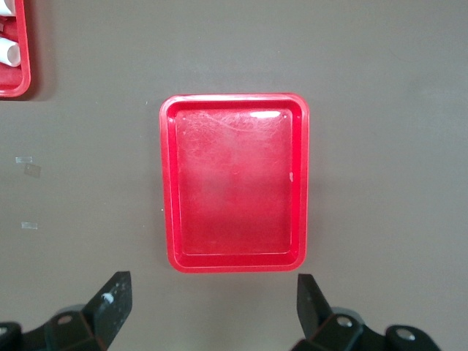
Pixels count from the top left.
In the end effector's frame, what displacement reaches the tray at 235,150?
To touch the tray at 235,150, the robot must shift its gripper 13 millimetres to the right, 66 millimetres up and 385 millimetres forward.
